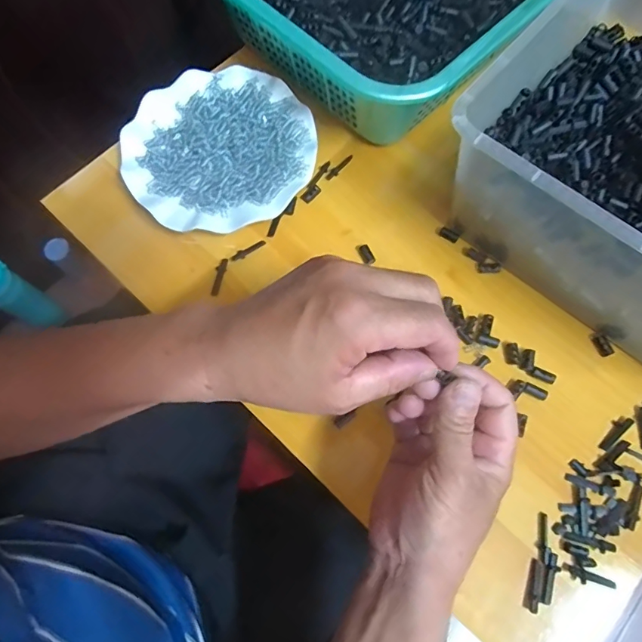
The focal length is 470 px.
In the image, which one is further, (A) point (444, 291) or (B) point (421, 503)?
(A) point (444, 291)

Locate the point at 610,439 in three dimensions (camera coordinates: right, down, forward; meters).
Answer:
(0.236, 0.097, 0.380)

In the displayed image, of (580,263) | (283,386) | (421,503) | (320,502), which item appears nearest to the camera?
(283,386)

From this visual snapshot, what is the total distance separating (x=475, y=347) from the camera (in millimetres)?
404

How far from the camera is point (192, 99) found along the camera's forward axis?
472 millimetres

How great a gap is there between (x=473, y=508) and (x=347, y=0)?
45.7 centimetres

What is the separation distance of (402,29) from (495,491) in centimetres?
40.8

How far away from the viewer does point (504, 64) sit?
326 millimetres

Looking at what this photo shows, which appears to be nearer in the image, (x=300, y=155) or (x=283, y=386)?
(x=283, y=386)

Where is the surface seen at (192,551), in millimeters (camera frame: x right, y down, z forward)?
(-112, 202, 408)

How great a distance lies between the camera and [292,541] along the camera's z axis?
17.44 inches

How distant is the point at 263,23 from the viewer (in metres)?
0.444

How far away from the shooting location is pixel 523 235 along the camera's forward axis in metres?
0.418

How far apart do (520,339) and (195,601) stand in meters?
0.363

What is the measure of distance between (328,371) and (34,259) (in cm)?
84.0

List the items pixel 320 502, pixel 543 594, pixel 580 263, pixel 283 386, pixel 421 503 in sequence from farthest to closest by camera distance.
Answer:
1. pixel 320 502
2. pixel 580 263
3. pixel 543 594
4. pixel 421 503
5. pixel 283 386

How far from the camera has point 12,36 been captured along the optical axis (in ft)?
2.250

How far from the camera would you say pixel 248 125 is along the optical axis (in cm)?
45.9

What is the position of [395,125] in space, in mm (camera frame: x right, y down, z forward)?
(72, -188, 449)

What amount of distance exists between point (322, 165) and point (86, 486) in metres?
0.375

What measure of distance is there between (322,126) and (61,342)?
33.3 cm

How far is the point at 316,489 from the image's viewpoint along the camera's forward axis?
1.527ft
